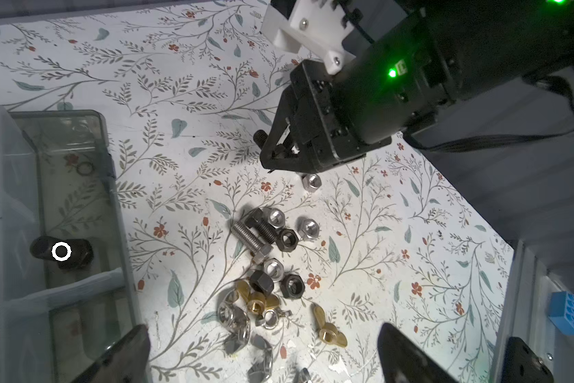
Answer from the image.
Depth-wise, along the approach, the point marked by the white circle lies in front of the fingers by 8.2 centimetres.
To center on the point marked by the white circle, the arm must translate left.
